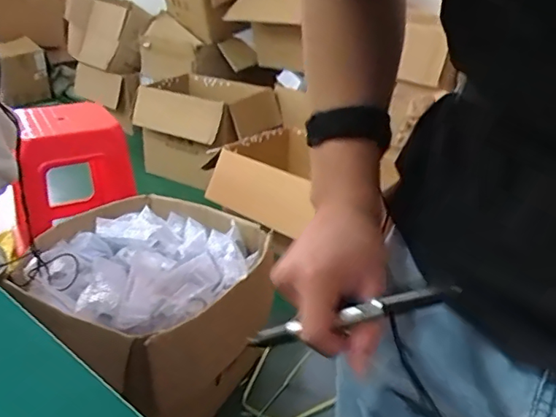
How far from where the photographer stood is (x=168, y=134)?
7.702 feet

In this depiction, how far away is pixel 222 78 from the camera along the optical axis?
2550 millimetres

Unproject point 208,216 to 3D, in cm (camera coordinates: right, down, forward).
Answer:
(-18.2, 2.1, 136.7)

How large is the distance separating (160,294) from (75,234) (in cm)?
34.5

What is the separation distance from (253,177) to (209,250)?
0.84 meters

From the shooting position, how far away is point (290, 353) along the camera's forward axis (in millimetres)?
1387

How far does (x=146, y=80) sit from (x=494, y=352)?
100.81 inches

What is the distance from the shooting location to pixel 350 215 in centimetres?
39.7

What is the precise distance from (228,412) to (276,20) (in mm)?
1657

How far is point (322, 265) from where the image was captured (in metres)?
0.38

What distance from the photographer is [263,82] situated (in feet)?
8.47

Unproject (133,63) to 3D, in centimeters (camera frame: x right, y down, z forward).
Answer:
(-75.7, -75.5, 273.4)

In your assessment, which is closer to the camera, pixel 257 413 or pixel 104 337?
pixel 104 337

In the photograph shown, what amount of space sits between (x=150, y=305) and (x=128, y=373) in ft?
0.50

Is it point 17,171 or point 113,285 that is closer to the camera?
point 17,171

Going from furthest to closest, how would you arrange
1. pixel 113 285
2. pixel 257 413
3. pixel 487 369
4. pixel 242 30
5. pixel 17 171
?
pixel 242 30 → pixel 257 413 → pixel 113 285 → pixel 17 171 → pixel 487 369

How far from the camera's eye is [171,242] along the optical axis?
122.0 centimetres

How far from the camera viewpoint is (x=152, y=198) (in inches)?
52.43

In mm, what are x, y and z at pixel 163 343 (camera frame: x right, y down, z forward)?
(-199, 234, 897)

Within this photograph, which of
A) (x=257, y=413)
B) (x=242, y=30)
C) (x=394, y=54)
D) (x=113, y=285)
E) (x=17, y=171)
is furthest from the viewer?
(x=242, y=30)

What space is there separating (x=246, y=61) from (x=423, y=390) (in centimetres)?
227.3

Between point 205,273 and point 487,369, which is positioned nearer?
point 487,369

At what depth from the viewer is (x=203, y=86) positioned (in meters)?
2.50
